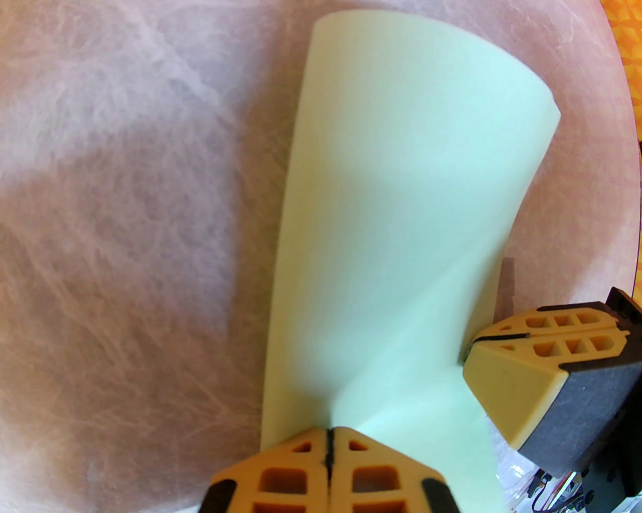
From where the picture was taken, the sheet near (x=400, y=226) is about 3.2 inches away.
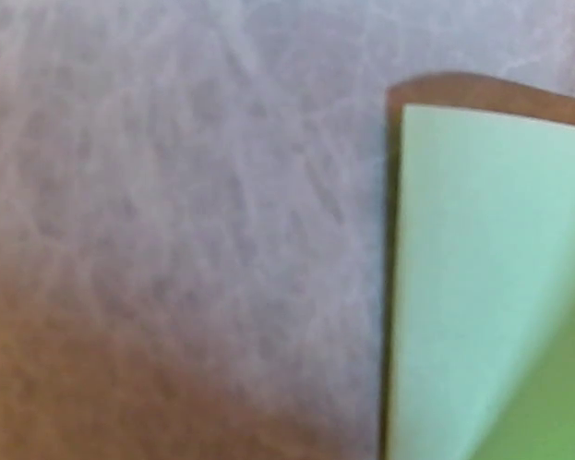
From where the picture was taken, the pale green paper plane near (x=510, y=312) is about 3.3 inches away.
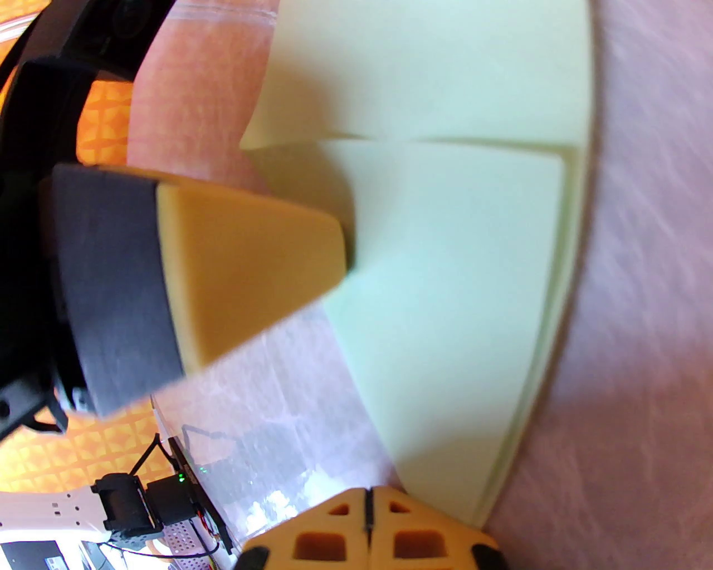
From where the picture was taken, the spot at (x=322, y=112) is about 3.2 inches away.
